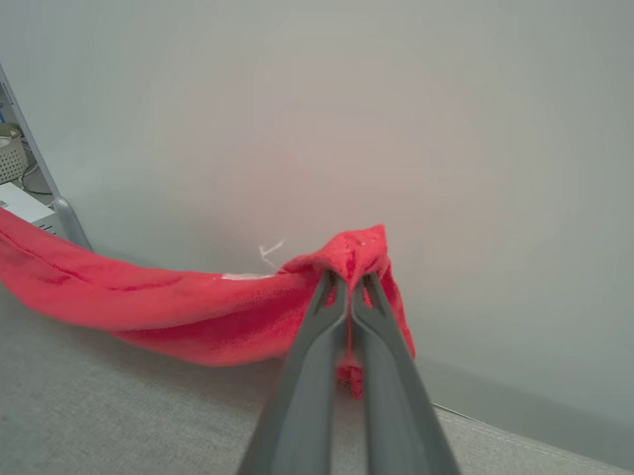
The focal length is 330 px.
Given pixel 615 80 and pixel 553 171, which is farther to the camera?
pixel 553 171

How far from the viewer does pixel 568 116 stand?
8.78 inches

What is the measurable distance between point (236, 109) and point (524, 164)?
0.935ft

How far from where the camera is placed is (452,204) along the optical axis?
0.995 ft

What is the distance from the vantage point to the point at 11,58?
0.446 meters

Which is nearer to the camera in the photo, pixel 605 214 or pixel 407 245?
pixel 605 214

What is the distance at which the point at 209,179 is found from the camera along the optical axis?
16.69 inches

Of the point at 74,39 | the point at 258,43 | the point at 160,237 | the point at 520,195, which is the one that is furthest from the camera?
the point at 160,237

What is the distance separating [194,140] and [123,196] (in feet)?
0.641

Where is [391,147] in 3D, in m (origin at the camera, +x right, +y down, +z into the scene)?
(0.071, -0.086, 0.304)

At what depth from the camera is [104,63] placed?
15.11 inches

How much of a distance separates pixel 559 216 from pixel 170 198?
47.1 centimetres

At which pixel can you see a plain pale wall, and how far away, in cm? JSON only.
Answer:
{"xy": [443, 132], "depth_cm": 27.4}

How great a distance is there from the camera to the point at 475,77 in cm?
24.2

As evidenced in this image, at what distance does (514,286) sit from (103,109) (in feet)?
1.772

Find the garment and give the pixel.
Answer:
(178, 303)

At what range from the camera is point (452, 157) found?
11.10 inches

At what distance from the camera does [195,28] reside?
0.315 metres

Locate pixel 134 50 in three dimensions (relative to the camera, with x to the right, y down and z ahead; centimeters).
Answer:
(-20.0, -20.5, 35.7)
